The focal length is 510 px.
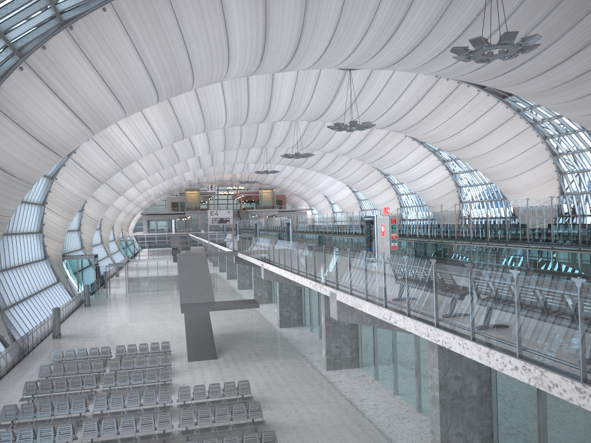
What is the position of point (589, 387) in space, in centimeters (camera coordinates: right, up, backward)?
(292, -165, -509)

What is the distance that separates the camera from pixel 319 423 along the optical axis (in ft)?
55.6

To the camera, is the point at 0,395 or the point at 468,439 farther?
the point at 0,395

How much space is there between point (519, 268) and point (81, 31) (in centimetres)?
1970

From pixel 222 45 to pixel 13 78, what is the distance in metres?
9.89

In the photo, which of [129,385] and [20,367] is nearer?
[129,385]

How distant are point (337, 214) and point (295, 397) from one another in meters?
14.4

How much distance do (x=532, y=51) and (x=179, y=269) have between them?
81.6 ft

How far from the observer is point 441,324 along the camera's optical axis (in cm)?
781

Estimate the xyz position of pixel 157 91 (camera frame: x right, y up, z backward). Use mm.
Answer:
(-7529, 7089, -27878)

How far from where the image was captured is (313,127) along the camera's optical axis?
2498 inches

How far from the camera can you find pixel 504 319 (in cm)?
633

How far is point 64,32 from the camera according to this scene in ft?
70.9

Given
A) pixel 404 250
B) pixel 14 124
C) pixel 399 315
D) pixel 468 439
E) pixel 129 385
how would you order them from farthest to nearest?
pixel 14 124
pixel 129 385
pixel 404 250
pixel 468 439
pixel 399 315

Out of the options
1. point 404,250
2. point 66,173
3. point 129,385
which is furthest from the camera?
point 66,173

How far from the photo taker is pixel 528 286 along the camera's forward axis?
19.3 feet

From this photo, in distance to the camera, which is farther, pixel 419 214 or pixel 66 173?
pixel 66 173

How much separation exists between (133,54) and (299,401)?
1732 cm

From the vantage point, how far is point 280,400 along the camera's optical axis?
19.2 meters

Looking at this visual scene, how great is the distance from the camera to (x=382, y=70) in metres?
43.4

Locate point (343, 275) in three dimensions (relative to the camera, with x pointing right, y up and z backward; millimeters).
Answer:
(1131, -1282, -12161)

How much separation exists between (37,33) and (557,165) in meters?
47.5

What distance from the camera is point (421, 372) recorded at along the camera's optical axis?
17.7 metres
